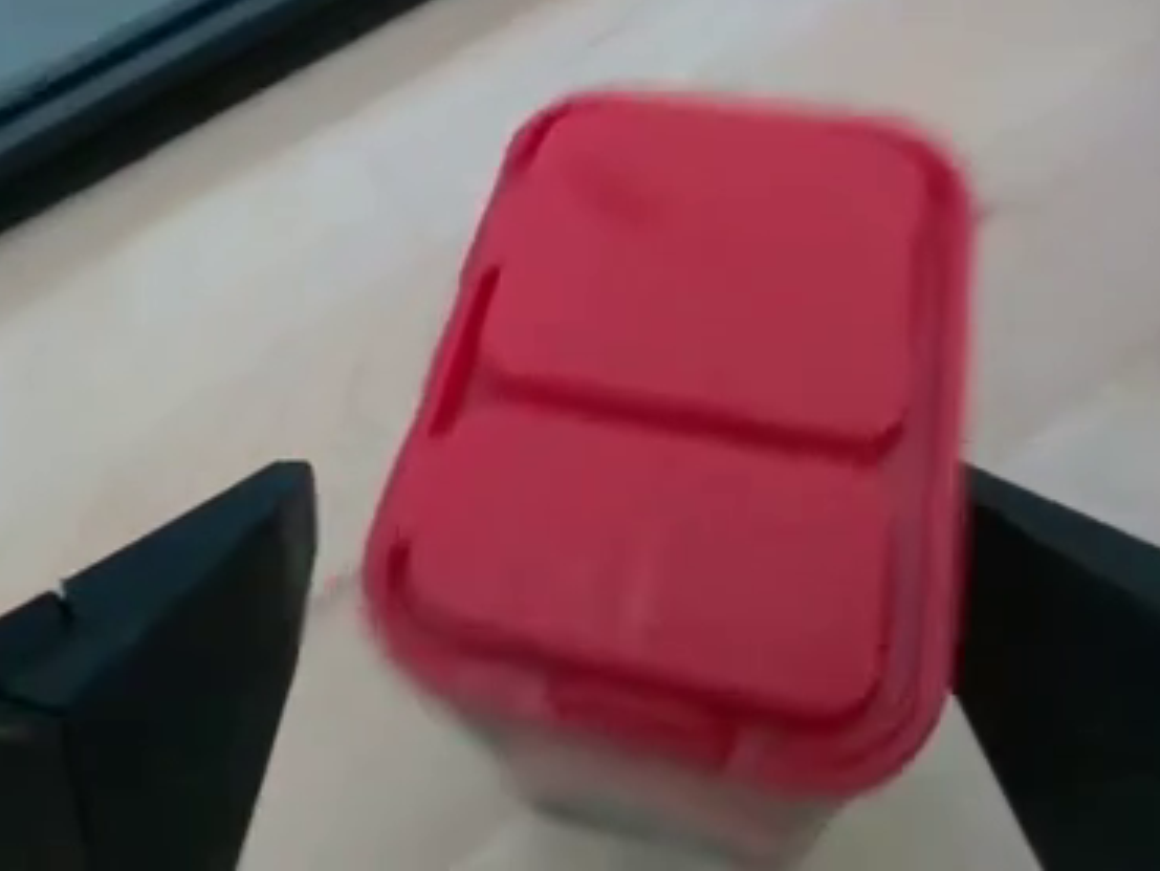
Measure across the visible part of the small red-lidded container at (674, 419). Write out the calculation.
Actual size ≈ 4.8 cm
Opposite edges: (403, 443), (964, 509)
Size in pixels = √((964 - 403)² + (509 - 443)²) = 565 px
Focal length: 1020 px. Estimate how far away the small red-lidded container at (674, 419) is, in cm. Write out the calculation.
Depth = focal length × actual size / size in pixels = 1020 × 4.8 / 565 = 8.7 cm
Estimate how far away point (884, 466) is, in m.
0.084
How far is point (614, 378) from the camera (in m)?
0.090
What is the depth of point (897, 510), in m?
0.083
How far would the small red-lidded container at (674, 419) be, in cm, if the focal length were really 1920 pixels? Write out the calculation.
Depth = focal length × actual size / size in pixels = 1920 × 4.8 / 565 = 16.3 cm
